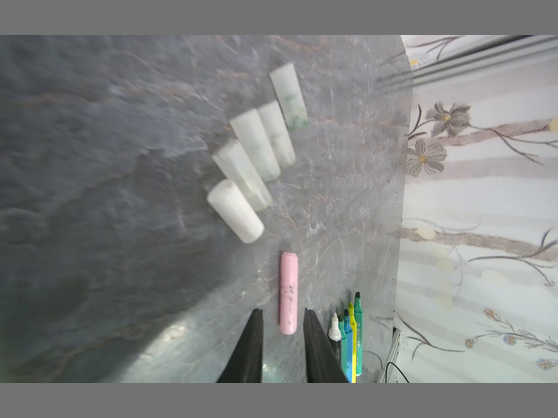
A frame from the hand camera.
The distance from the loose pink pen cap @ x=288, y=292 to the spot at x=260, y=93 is thirteen centimetres.
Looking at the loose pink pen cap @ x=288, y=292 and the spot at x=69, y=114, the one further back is the loose pink pen cap @ x=288, y=292.
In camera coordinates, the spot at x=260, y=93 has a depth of twelve centimetres.
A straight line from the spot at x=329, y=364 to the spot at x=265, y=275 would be eight centimetres long.
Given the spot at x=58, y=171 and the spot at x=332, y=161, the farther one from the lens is the spot at x=332, y=161.
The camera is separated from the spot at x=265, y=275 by fourteen centimetres.
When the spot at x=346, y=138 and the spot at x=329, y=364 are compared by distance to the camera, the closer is the spot at x=329, y=364.
